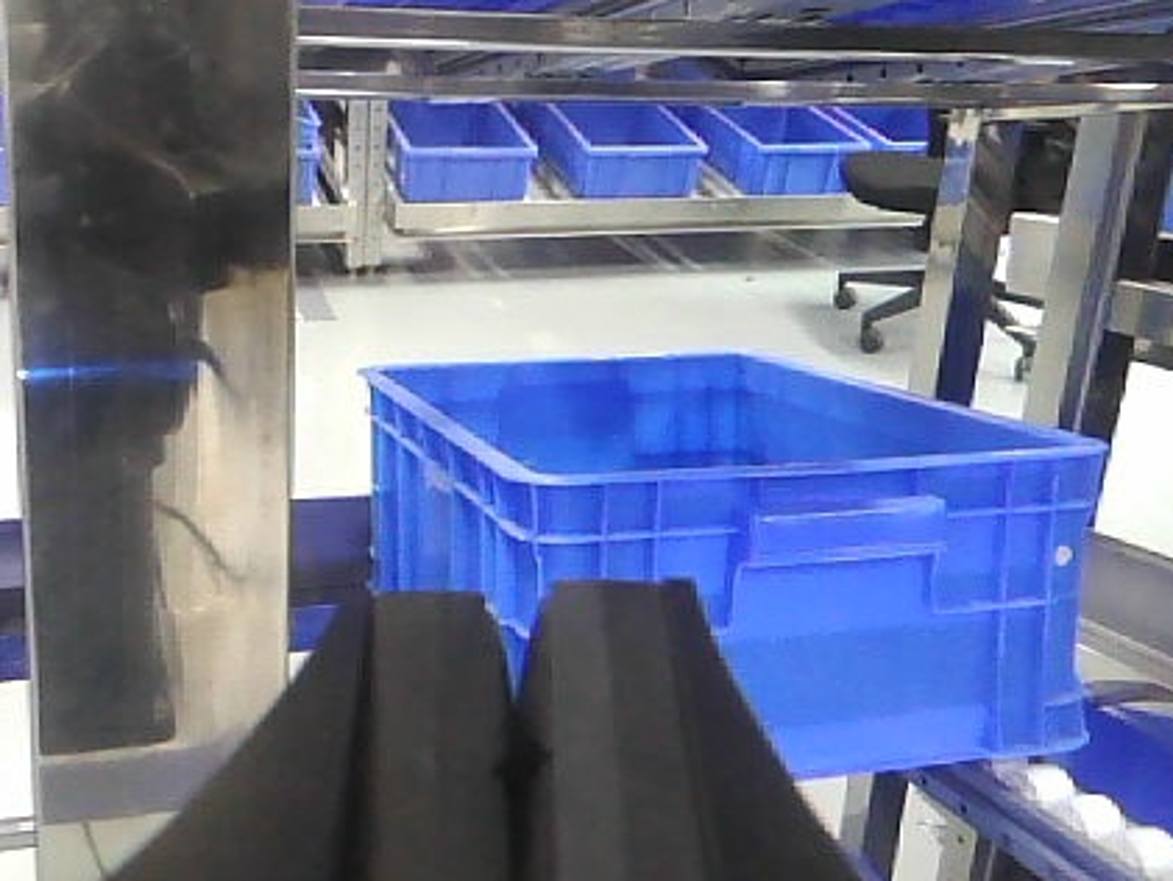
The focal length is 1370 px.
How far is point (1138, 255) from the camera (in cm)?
111.3
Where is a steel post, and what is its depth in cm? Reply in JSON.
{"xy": [140, 249], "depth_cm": 19.2}
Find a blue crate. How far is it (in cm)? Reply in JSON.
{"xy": [742, 531], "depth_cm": 65.3}
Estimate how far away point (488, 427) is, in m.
1.029
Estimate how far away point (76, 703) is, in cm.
20.7
